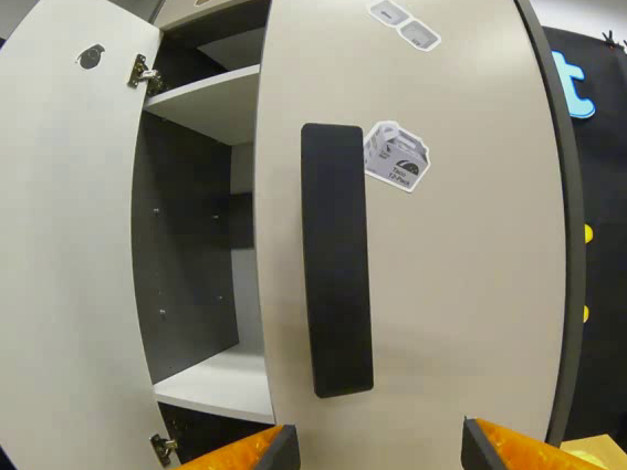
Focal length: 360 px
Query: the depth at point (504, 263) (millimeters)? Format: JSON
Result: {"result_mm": 242}
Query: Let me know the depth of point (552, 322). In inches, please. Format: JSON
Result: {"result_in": 9.2}
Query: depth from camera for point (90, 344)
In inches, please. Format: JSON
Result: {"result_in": 13.0}
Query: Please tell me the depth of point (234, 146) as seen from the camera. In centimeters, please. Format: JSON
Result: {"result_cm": 68.1}
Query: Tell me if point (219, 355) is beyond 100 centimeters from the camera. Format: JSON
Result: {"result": false}
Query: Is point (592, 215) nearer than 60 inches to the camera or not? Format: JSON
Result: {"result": true}
